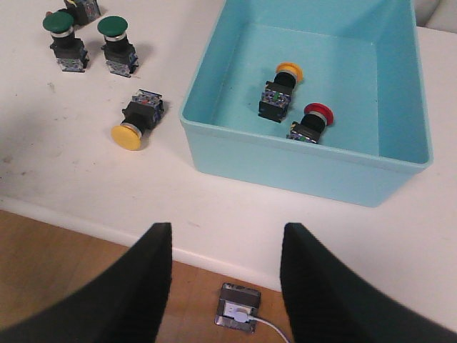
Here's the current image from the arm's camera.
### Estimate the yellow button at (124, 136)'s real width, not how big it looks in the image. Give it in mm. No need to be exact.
37

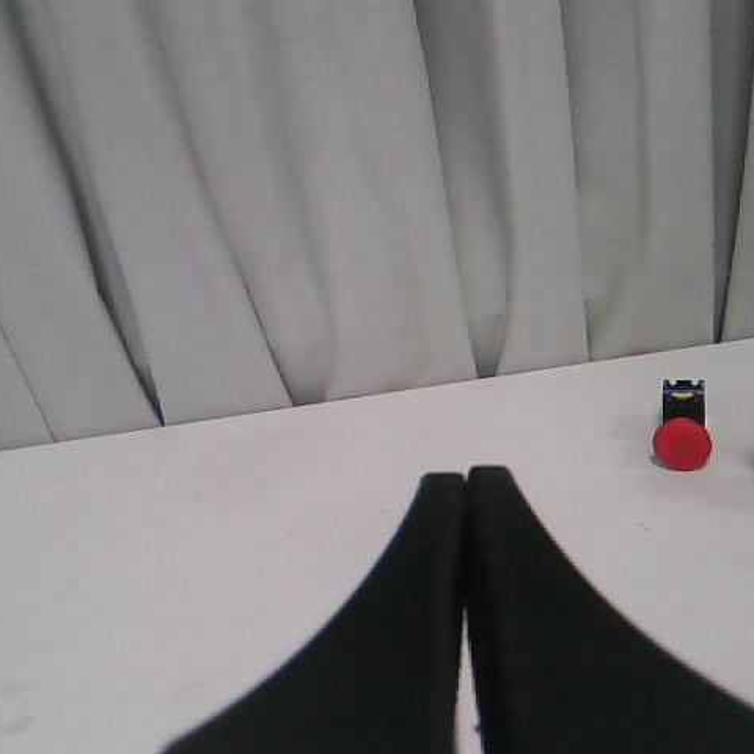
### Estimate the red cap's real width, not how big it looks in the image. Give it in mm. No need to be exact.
38

